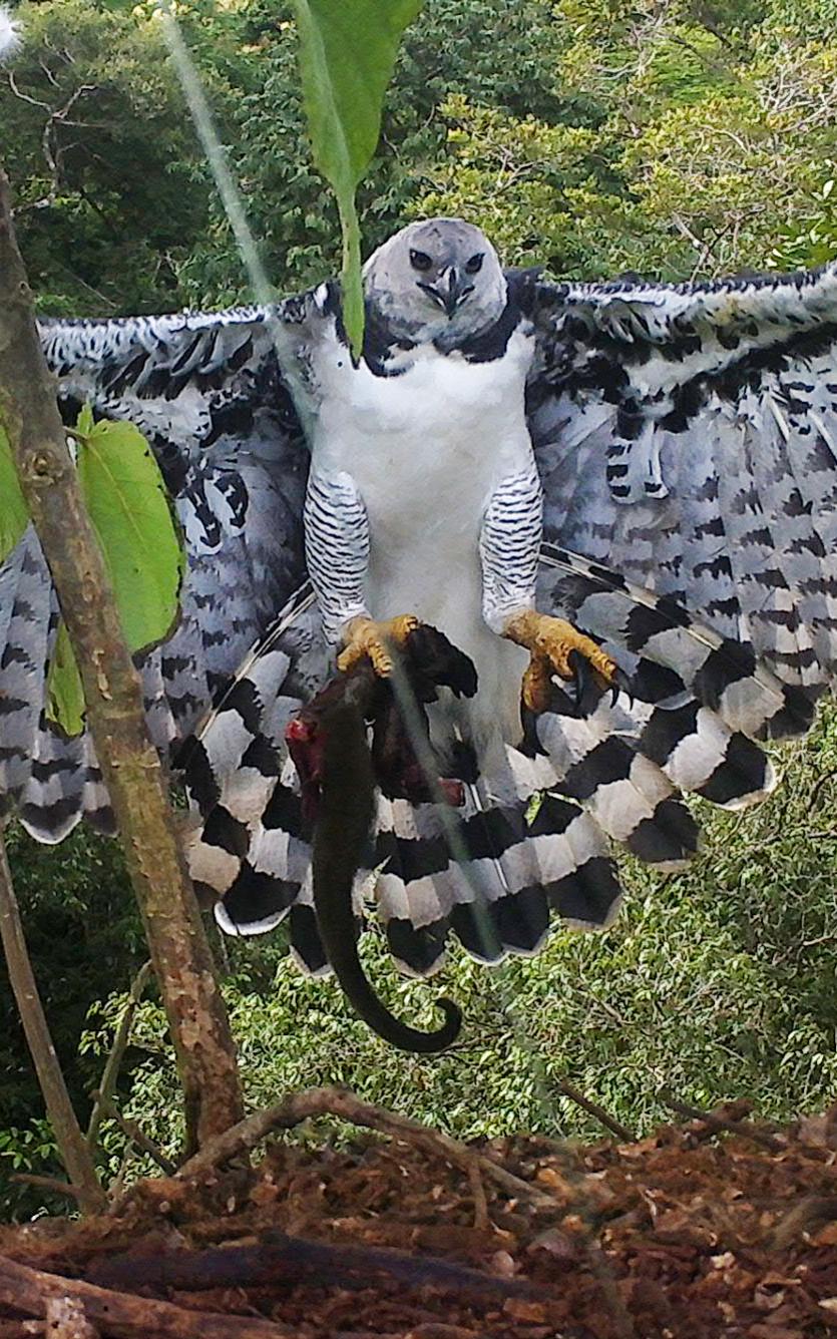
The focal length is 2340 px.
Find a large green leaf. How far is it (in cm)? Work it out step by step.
Position in the image: (122, 549)
Edges: (76, 732), (135, 429)
Size in the image = √((135 - 76)² + (732 - 429)²) = 309 px
Physical size ≈ 20.0 cm
Depth = focal length · physical size / size in the image = 2340 · 20.0 / 309 = 151.5 cm
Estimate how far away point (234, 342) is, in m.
2.200
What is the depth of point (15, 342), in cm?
136.0
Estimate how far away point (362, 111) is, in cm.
104.8
